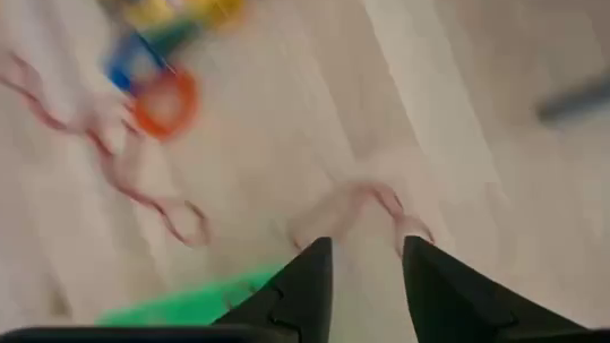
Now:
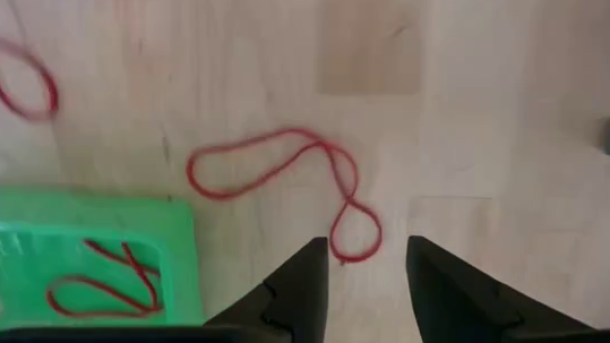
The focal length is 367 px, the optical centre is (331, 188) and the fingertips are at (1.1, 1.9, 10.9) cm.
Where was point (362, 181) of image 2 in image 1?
[404, 203]
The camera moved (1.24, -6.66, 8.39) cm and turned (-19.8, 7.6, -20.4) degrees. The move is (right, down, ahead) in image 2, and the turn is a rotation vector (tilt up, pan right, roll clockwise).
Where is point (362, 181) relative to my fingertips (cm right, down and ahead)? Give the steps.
Match in image 1: (404, 203)
Lens distortion: small
Without the rotation = (404, 203) rotated by (19.8, -7.6, 20.4) degrees = (370, 93)
Disparity in y = 93 − 181 = -88 px
Pixels from centre = 93 − 188 = -95 px
Depth = (focal length × move down − pixels from centre × move ahead) / disparity = (367 × (-6.66) − (-95) × 8.39) / (-88) = (-2444.22 − (-797.05)) / (-88) = -1647.17 / (-88) = 18.7 cm
Right of the camera = (x − centre x) × depth / focal length = (362 − 331) × 18.7 / 367 = 1.6 cm
Down from the camera = (y − centre y) × depth / focal length = (181 − 188) × 18.7 / 367 = -0.4 cm
Offset = (right, down, depth) − fingertips = (1.6, -0.4, 18.7) − (1.1, 1.9, 10.9) = (0.5, -2.3, 7.8) cm
Between the fingers? no
